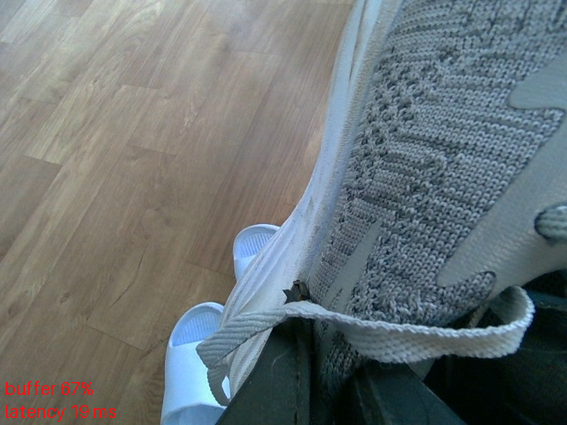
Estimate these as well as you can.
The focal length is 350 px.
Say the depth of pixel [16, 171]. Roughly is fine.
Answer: 29 inches.
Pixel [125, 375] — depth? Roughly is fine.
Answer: Around 20 inches.
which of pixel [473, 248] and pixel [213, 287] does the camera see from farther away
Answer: The farther one is pixel [213, 287].
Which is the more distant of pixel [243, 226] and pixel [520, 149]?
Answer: Pixel [243, 226] is more distant.
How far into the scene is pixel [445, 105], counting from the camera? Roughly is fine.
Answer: It's 3 inches away.
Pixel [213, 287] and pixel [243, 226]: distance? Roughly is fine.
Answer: About 4 inches, straight-line.
